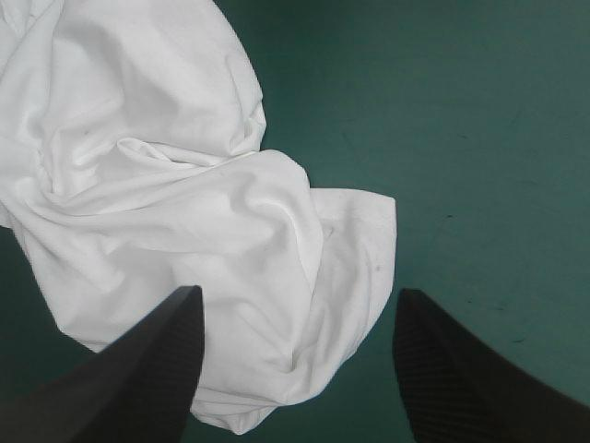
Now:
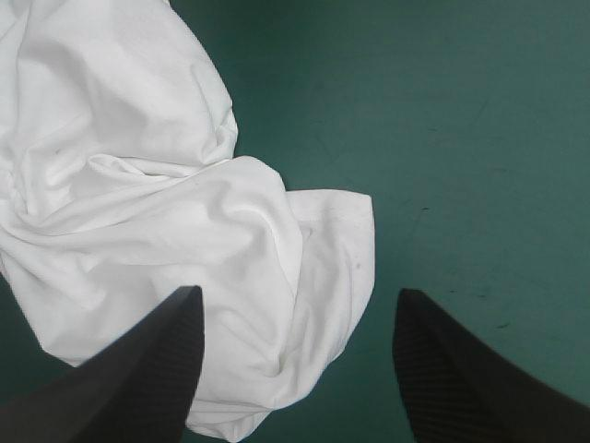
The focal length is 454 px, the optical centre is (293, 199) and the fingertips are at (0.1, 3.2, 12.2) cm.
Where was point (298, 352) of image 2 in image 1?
[312, 349]
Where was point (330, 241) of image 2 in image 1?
[351, 241]
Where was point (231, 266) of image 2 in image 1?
[251, 258]
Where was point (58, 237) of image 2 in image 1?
[81, 218]
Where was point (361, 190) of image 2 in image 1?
[385, 192]
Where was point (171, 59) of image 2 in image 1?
[207, 48]
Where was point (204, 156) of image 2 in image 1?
[231, 147]
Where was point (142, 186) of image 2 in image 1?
[168, 173]
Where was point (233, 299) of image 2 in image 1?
[251, 292]
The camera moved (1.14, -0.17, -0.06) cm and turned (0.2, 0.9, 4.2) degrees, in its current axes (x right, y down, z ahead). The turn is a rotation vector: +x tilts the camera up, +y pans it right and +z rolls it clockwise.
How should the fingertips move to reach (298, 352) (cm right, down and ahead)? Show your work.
Match in image 1: (312, 349)
Lens distortion: small
Corrected for the turn = (312, 349) rotated by (-0.2, -0.9, -4.2) degrees = (316, 349)
Shift in x = 316 - 298 = 18 px
Pixels from centre = 316 - 293 = 23 px
Depth = (focal length · move right - pixels from centre · move ahead) / shift = (454 · 1.14 - 23 · (-0.06)) / 18 = (517.56 - (-1.38)) / 18 = 518.94 / 18 = 28.8 cm
Right of the camera = (x - centre x) · depth / focal length = (298 - 293) · 28.8 / 454 = 0.3 cm
Down from the camera = (y - centre y) · depth / focal length = (352 - 199) · 28.8 / 454 = 9.7 cm
From the fingertips = (right, down, depth) - fingertips = (0.3, 9.7, 28.8) - (0.1, 3.2, 12.2) = (0.2, 6.5, 16.6) cm
Between the fingers? no
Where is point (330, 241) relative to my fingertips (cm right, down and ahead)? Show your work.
Match in image 1: (351, 241)
Lens distortion: small
Corrected for the turn = (351, 241) rotated by (-0.2, -0.9, -4.2) degrees = (347, 238)
Shift in x = 347 - 330 = 17 px
Pixels from centre = 347 - 293 = 54 px
Depth = (focal length · move right - pixels from centre · move ahead) / shift = (454 · 1.14 - 54 · (-0.06)) / 17 = (517.56 - (-3.24)) / 17 = 520.8 / 17 = 30.6 cm
Right of the camera = (x - centre x) · depth / focal length = (330 - 293) · 30.6 / 454 = 2.5 cm
Down from the camera = (y - centre y) · depth / focal length = (241 - 199) · 30.6 / 454 = 2.8 cm
From the fingertips = (right, down, depth) - fingertips = (2.5, 2.8, 30.6) - (0.1, 3.2, 12.2) = (2.4, -0.4, 18.4) cm
Between the fingers? no
